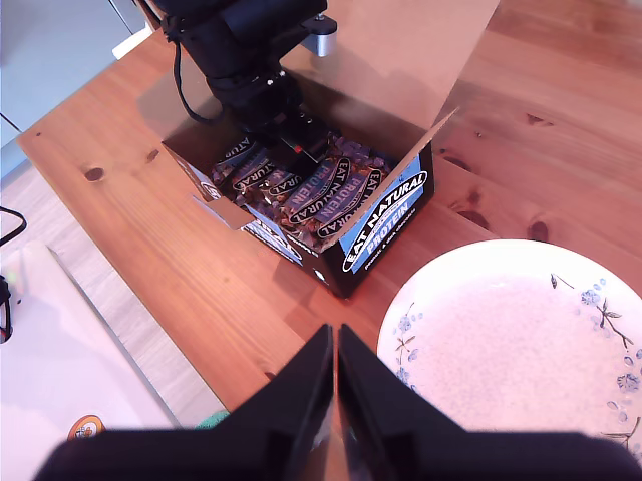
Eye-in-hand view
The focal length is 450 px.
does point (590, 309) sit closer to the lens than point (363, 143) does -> Yep
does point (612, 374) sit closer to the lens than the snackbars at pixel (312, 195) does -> Yep
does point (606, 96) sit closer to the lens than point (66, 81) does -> Yep
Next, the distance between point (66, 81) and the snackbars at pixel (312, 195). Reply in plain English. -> The estimated distance from the snackbars at pixel (312, 195) to point (66, 81) is 203.1 cm.
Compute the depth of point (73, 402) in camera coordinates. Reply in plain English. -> As far as I can tell, point (73, 402) is 40.9 cm from the camera.
